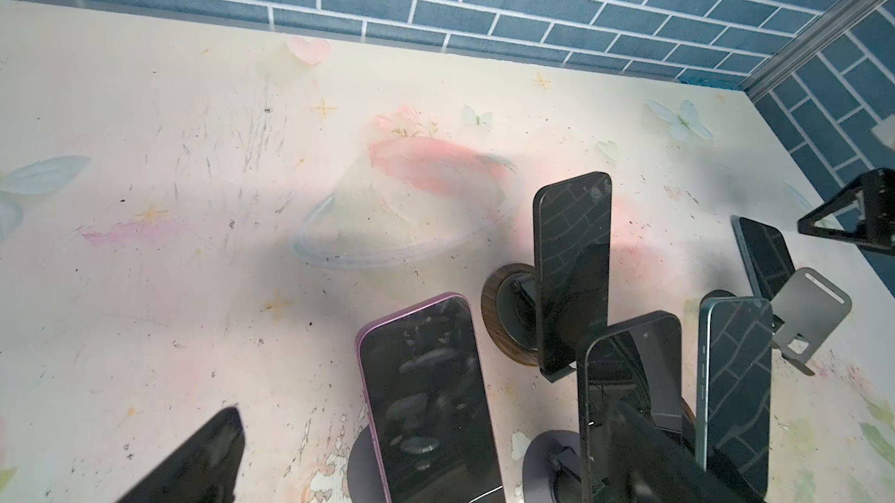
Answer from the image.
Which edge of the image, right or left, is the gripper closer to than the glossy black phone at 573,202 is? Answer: left
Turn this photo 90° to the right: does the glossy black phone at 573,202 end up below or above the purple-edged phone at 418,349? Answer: below
